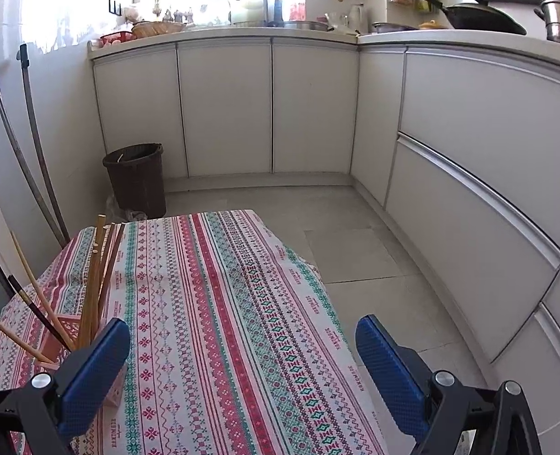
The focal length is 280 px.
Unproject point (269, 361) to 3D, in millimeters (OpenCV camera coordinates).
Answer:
(-10, 174, 341)

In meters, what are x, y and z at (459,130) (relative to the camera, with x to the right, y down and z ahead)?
(0.486, -0.262, 0.610)

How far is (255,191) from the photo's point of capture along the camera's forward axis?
1357 millimetres

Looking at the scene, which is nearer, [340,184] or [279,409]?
[279,409]

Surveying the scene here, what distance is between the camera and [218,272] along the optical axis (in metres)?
0.468

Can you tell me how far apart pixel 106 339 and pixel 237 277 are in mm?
391

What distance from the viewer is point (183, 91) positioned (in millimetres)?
1063

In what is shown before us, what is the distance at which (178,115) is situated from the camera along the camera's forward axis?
111.8cm

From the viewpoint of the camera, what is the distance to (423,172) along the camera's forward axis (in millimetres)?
809

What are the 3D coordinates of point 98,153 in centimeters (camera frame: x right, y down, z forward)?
(-80.3, -34.7, 104.5)

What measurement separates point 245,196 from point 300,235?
0.389 m

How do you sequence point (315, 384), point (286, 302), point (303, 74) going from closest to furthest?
point (315, 384), point (286, 302), point (303, 74)

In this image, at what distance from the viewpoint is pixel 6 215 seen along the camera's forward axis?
461 millimetres

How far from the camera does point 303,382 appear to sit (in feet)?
1.033

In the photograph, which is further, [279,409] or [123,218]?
[123,218]

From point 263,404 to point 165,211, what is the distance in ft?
3.481

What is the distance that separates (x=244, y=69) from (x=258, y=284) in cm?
97.6

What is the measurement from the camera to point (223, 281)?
17.98 inches

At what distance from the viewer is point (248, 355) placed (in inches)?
13.62

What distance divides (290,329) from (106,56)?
128.5 cm

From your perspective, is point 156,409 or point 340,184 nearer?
point 156,409

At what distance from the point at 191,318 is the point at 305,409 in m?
0.215

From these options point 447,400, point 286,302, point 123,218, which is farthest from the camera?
point 123,218
